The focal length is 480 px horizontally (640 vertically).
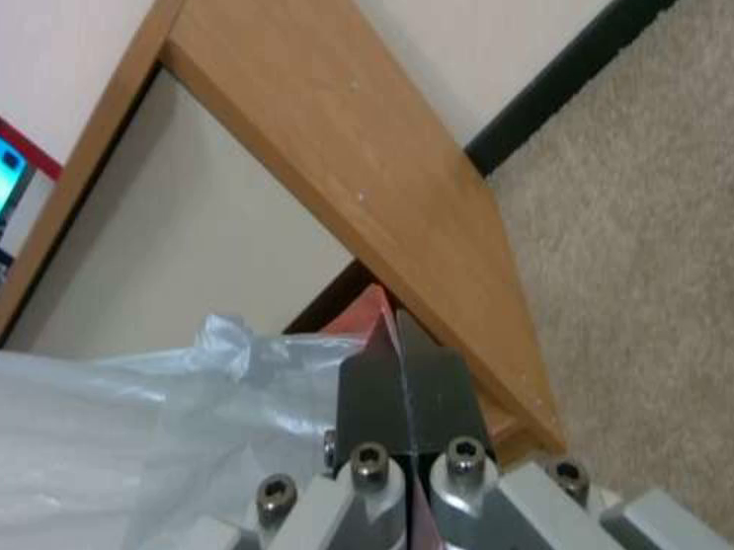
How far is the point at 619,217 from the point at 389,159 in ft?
0.955

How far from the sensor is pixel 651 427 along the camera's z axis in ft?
1.421

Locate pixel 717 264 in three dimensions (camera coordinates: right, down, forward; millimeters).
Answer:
(329, -7, 451)

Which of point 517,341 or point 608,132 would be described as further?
point 608,132

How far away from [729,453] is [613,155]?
0.297 meters

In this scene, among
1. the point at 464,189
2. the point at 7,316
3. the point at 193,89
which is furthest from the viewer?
the point at 464,189

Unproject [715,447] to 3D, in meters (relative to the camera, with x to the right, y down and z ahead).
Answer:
(0.287, 0.107, 0.393)

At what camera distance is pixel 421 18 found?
636 millimetres

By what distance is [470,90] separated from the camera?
2.295 feet

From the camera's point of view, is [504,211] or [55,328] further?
[504,211]

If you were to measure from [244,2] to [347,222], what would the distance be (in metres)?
0.140

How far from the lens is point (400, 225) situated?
0.384 metres

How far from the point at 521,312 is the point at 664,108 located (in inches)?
9.76

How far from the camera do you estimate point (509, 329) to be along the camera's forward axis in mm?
489

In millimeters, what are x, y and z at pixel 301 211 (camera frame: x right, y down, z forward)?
(-43, -31, 322)

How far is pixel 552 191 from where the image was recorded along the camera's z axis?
63.4cm

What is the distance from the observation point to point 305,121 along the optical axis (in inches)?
13.13

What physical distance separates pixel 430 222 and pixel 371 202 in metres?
0.096

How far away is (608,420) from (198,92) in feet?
1.382

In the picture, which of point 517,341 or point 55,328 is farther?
point 517,341

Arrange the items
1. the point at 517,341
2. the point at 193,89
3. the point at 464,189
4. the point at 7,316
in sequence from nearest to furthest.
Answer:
the point at 193,89, the point at 7,316, the point at 517,341, the point at 464,189

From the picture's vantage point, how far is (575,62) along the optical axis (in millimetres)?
681

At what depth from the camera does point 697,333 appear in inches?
17.28
